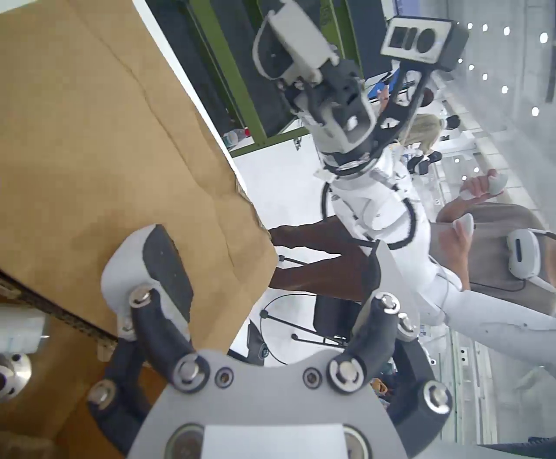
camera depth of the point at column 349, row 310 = 165cm
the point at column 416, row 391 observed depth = 6cm
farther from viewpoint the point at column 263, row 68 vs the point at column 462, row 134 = the point at column 462, row 134
